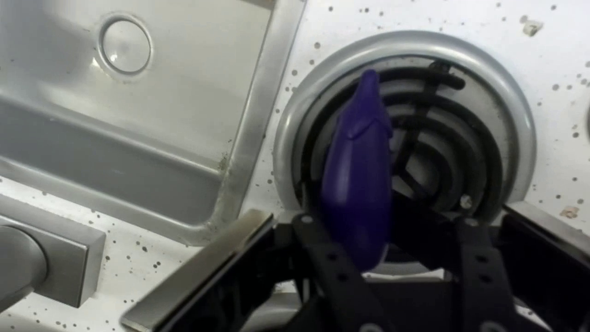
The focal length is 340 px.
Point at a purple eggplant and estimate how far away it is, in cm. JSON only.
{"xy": [357, 157], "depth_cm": 13.4}
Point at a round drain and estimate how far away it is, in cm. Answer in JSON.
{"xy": [126, 45], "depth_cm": 24.5}
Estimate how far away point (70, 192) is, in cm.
21.0
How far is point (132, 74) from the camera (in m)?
0.252
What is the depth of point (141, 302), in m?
0.085
